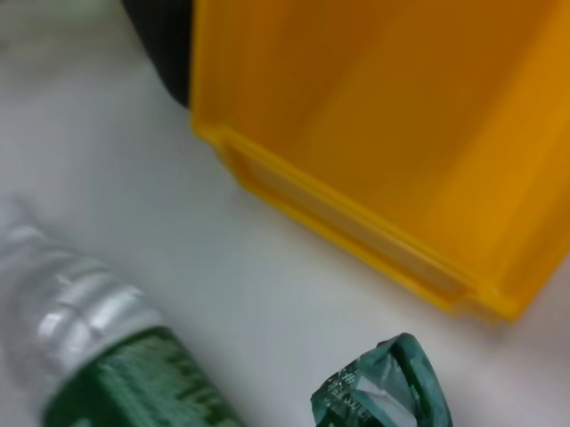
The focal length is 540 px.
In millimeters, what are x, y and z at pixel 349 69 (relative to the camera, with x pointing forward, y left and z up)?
(274, -30, 74)

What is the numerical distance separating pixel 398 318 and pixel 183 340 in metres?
0.10

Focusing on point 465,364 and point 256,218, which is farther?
point 256,218

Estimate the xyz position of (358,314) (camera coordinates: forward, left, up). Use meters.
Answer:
(0.239, -0.030, -0.044)

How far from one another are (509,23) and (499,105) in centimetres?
4.7

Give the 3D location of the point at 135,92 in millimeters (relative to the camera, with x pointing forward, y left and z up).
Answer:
(296, 84, 67)

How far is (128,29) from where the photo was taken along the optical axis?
312 mm

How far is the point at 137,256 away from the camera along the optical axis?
0.26 metres

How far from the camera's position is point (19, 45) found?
1.035ft

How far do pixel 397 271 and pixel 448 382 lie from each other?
0.161 feet

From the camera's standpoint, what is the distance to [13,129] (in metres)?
0.29

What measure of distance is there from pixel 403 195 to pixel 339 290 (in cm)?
5.4

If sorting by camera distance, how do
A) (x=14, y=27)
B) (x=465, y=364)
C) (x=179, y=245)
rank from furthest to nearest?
(x=14, y=27)
(x=179, y=245)
(x=465, y=364)

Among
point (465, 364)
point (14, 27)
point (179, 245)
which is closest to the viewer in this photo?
point (465, 364)

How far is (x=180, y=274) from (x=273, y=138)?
8.0 cm

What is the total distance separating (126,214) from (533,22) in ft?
0.75

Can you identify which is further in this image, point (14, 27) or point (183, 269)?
point (14, 27)

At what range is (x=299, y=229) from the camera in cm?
25.7

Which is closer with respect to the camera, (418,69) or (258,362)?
(258,362)

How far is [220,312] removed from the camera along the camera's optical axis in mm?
246

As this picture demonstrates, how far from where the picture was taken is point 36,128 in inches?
11.54

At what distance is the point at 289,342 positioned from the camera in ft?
0.78

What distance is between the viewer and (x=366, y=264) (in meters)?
0.25
